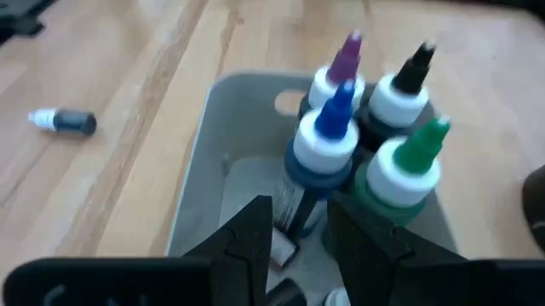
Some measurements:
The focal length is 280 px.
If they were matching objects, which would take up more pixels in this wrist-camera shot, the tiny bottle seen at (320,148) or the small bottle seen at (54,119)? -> The tiny bottle
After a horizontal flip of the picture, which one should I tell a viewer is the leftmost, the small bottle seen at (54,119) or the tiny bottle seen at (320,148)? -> The tiny bottle
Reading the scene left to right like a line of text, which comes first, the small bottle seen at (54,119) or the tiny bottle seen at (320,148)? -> The small bottle
